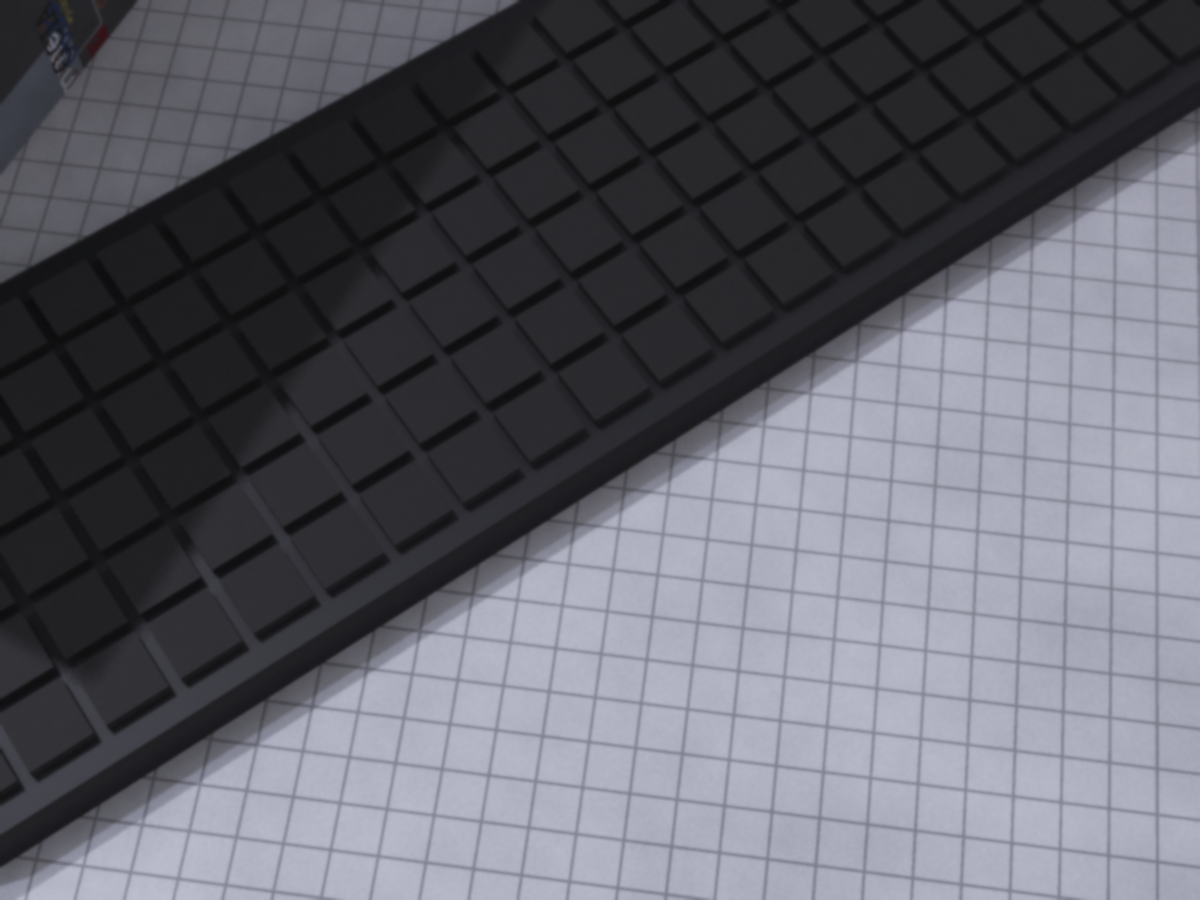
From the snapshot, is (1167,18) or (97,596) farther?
(1167,18)

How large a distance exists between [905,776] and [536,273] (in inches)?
5.99

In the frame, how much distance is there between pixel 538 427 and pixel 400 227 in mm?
69

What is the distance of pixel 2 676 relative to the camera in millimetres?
417

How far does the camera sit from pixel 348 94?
0.49 m

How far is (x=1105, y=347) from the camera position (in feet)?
1.56

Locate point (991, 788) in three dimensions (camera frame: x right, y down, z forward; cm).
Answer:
(8.9, 7.7, 42.3)

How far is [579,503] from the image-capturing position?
0.46 m

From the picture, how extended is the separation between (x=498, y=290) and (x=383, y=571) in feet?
0.26

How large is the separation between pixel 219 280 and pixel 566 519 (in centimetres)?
10.6

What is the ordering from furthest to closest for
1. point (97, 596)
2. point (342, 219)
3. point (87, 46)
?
point (87, 46) → point (342, 219) → point (97, 596)

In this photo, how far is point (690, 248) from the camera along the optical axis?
467mm

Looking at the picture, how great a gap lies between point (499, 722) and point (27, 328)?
0.15 metres

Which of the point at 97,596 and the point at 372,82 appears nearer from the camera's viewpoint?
the point at 97,596

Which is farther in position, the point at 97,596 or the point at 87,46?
the point at 87,46

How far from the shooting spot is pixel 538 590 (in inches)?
17.50

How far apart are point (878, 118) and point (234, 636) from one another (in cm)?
21.5

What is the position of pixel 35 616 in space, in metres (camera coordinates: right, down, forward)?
(-0.130, 0.038, 0.427)

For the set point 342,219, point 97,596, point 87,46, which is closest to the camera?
point 97,596

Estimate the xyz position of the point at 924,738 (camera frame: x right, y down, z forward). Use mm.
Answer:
(75, 67, 428)

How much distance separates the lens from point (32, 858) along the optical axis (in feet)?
1.36

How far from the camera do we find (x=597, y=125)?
1.588ft

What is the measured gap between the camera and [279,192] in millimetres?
475
